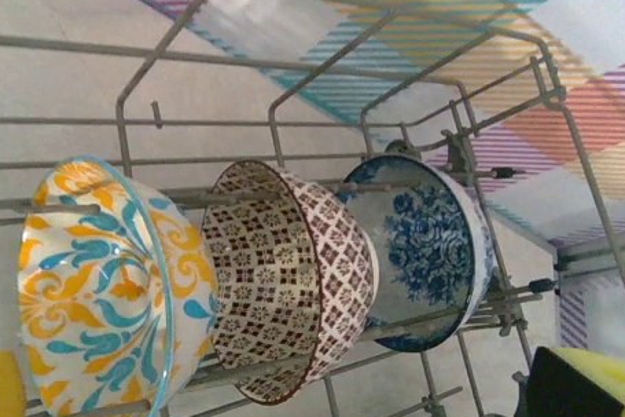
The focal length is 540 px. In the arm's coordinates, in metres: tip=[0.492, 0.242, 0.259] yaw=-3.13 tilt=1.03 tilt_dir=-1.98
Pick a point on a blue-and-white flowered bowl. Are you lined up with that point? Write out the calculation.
Blue-and-white flowered bowl: pixel (419, 248)
Spot straight below the gripper: (15, 413)
Offset right in the picture ≈ 0.218 m
Offset up in the picture ≈ 0.100 m
Picture right, in the arm's axes = (cos(yaw), sin(yaw)) = (cos(-3.13), sin(-3.13)) = (-1.000, -0.012)
Picture up, in the arm's axes = (-sin(yaw), cos(yaw)) = (0.012, -1.000)
Move = offset right × picture right + offset up × picture up = 0.218 × (-1.000, -0.012) + 0.100 × (0.012, -1.000) = (-0.217, -0.103) m
New position = tip + move = (0.492, 0.242) + (-0.217, -0.103) = (0.275, 0.139) m
Distance to move = √((-0.217)² + (-0.103)²) = 0.240 m
Lined up (within 0.02 m)? 0.240 ≥ 0.02, so no
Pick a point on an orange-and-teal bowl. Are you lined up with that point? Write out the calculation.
Orange-and-teal bowl: pixel (110, 303)
Spot straight below the gripper: (15, 413)
Offset right in the picture ≈ 0.030 m
Offset up in the picture ≈ 0.051 m
Picture right, in the arm's axes = (cos(yaw), sin(yaw)) = (cos(-3.13), sin(-3.13)) = (-1.000, -0.012)
Picture up, in the arm's axes = (-sin(yaw), cos(yaw)) = (0.012, -1.000)
Move = offset right × picture right + offset up × picture up = 0.030 × (-1.000, -0.012) + 0.051 × (0.012, -1.000) = (-0.029, -0.051) m
New position = tip + move = (0.492, 0.242) + (-0.029, -0.051) = (0.463, 0.191) m
Distance to move = √((-0.029)² + (-0.051)²) = 0.059 m
Lined up (within 0.02 m)? 0.059 ≥ 0.02, so no
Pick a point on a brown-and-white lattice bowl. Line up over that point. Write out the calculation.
Brown-and-white lattice bowl: pixel (294, 277)
Spot straight below the gripper: (15, 413)
Offset right in the picture ≈ 0.124 m
Offset up in the picture ≈ 0.071 m
Picture right, in the arm's axes = (cos(yaw), sin(yaw)) = (cos(-3.13), sin(-3.13)) = (-1.000, -0.012)
Picture up, in the arm's axes = (-sin(yaw), cos(yaw)) = (0.012, -1.000)
Move = offset right × picture right + offset up × picture up = 0.124 × (-1.000, -0.012) + 0.071 × (0.012, -1.000) = (-0.123, -0.072) m
New position = tip + move = (0.492, 0.242) + (-0.123, -0.072) = (0.369, 0.170) m
Distance to move = √((-0.123)² + (-0.072)²) = 0.143 m
Lined up before moving (within 0.02 m)? 0.143 ≥ 0.02, so no
